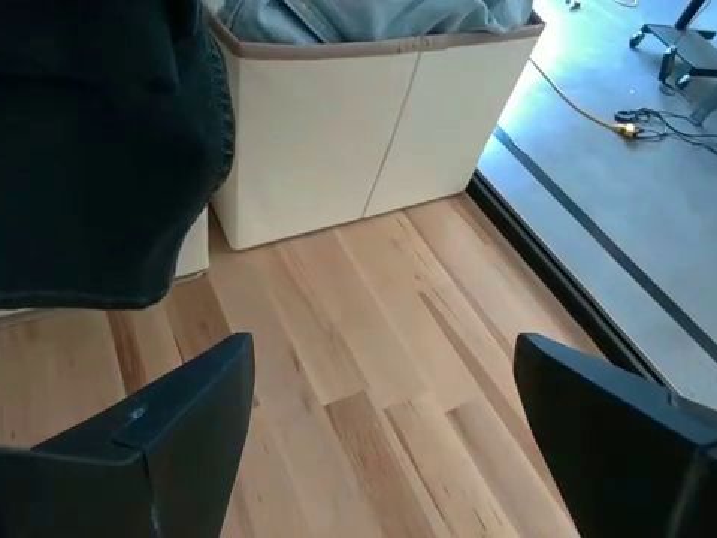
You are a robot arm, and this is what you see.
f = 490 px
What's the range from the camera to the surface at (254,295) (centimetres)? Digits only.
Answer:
43.5
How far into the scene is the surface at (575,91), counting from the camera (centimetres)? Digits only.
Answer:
280.1
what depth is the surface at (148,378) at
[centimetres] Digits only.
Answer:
36.7
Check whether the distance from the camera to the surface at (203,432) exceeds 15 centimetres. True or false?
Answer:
False.
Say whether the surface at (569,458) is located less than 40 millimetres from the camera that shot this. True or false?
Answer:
False.
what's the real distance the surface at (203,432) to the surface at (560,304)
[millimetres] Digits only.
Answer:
487
